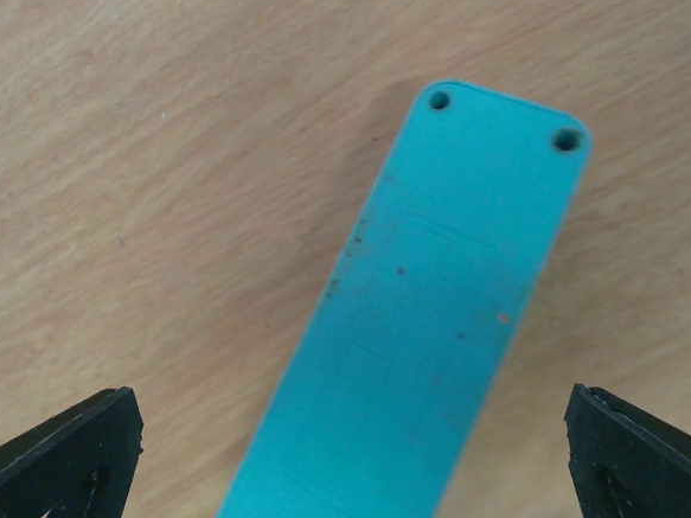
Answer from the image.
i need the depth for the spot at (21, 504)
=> The distance from the camera to the spot at (21, 504) is 2.5in.
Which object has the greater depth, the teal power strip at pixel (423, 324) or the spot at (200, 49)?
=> Comparing the teal power strip at pixel (423, 324) with the spot at (200, 49), the object at greater depth is the spot at (200, 49).
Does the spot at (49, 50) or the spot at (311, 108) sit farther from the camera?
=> In this photo, of the spot at (49, 50) and the spot at (311, 108), the more distant one is the spot at (49, 50).
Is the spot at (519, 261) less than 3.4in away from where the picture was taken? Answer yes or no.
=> No.
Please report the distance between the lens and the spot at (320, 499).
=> The range from the camera to the spot at (320, 499) is 4.6in.
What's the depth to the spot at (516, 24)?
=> The depth at the spot at (516, 24) is 6.5in.
